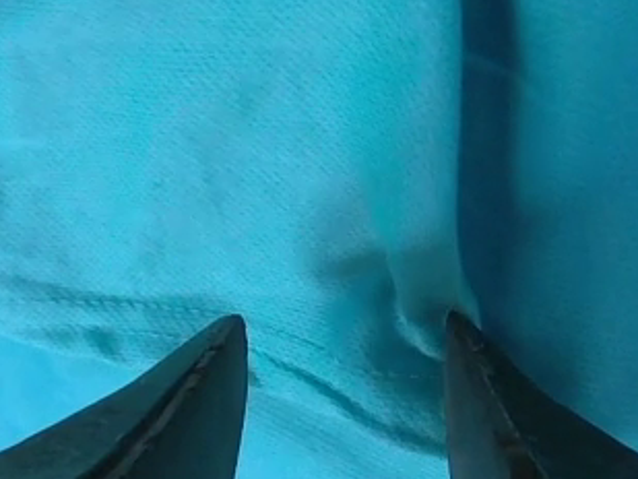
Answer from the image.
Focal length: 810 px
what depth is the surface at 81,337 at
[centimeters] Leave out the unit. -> 19.1
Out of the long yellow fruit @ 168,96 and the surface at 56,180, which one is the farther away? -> Not in view.
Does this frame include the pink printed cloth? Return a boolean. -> False
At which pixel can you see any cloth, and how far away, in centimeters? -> 314,116, 14.0 centimetres
